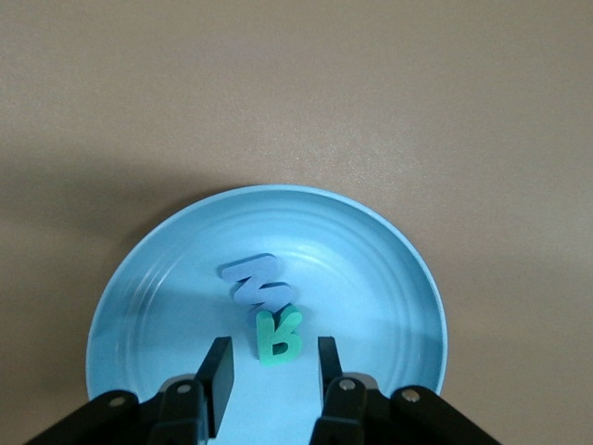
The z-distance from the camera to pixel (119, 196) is 19.6 cm.
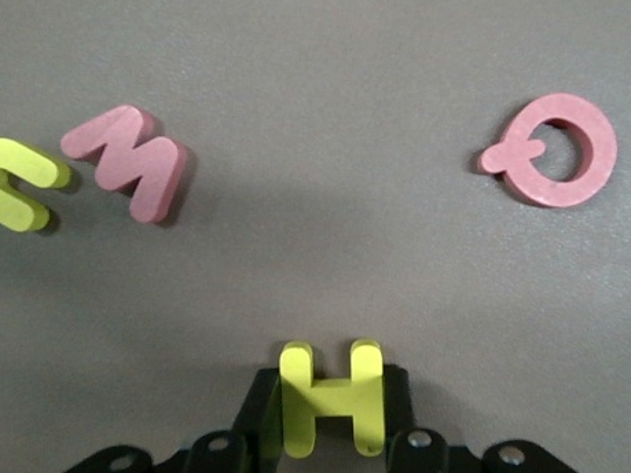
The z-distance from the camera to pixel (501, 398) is 15.6 cm.
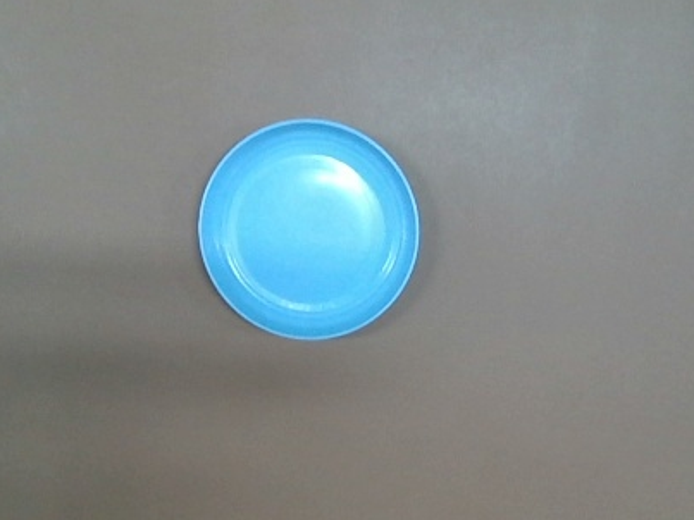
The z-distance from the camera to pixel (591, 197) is 61.9 cm.
